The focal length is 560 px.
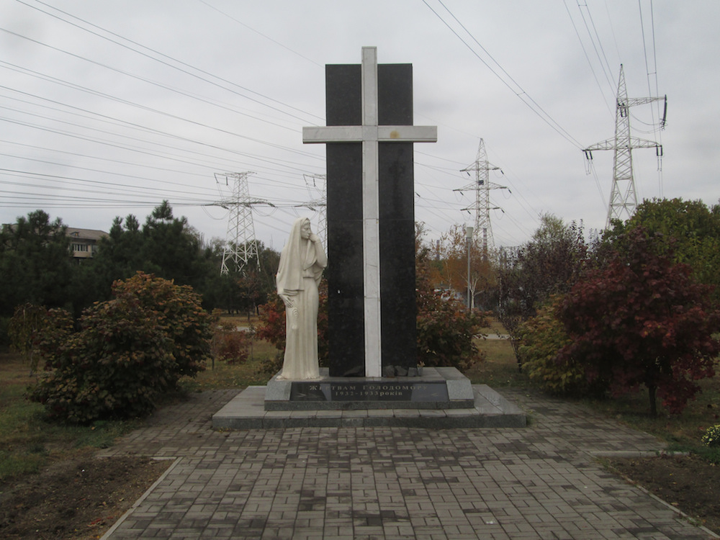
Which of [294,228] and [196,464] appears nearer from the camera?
[196,464]

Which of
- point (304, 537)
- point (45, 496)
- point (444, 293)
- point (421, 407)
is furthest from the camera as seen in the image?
point (444, 293)

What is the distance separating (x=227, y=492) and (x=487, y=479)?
8.17ft

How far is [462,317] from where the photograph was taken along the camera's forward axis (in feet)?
36.1

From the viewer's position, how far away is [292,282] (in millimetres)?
8023

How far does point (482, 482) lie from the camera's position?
5395 mm

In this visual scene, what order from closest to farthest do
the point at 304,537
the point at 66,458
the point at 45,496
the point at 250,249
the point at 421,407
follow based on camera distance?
the point at 304,537
the point at 45,496
the point at 66,458
the point at 421,407
the point at 250,249

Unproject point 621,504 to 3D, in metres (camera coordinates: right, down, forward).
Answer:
(2.26, 2.03, 4.86)

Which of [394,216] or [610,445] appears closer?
[610,445]

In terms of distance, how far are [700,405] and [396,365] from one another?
4.94 meters

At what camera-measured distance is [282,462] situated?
5.99 metres

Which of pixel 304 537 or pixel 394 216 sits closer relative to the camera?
pixel 304 537

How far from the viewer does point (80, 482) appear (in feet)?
18.1

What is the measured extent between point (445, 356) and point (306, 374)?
12.3 feet

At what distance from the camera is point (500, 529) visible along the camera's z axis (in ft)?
14.4

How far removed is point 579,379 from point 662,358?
158 cm

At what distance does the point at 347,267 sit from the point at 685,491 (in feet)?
16.3

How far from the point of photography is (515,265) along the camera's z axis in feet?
52.2

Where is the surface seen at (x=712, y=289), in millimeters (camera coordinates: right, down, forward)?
(5094, 286, 8109)

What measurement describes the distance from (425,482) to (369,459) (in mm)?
847

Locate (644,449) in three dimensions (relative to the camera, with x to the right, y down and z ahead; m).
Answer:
(3.28, 2.07, 6.46)

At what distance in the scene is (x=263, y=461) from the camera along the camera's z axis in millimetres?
6051

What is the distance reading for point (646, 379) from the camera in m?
8.00
